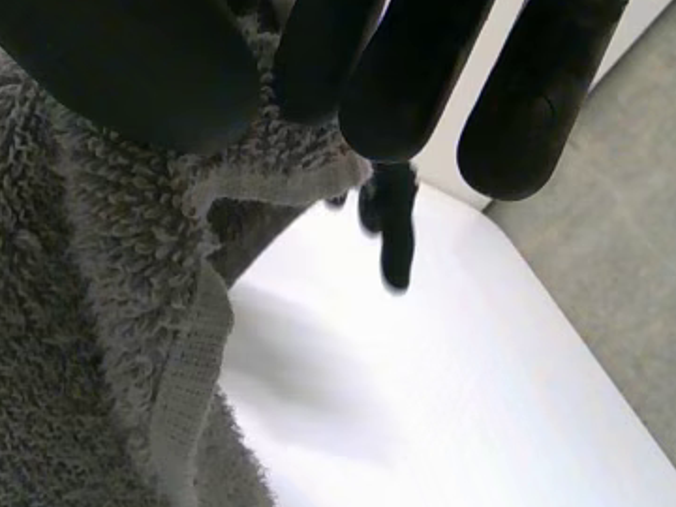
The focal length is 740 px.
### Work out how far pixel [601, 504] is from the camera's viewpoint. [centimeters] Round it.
about 56 cm

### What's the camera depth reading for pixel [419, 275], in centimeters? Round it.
about 67 cm

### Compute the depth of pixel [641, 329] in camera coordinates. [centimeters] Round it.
about 78 cm

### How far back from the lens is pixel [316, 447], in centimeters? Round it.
about 40 cm

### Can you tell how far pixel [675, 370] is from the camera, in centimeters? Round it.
about 74 cm

